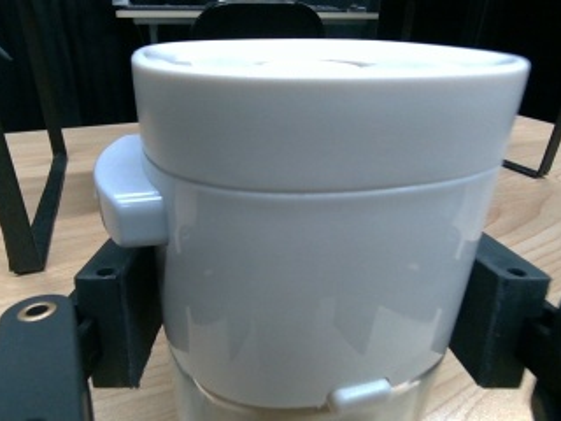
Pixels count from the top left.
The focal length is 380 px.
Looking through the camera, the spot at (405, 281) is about 6.2 centimeters away.
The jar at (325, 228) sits 5.4 centimeters from the camera.
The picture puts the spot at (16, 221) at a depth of 22.0 centimeters.
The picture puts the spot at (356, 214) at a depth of 5.4 centimeters.
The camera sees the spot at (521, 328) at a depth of 7.5 centimeters.
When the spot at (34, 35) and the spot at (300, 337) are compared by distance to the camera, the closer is the spot at (300, 337).
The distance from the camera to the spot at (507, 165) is 43.5 centimeters.
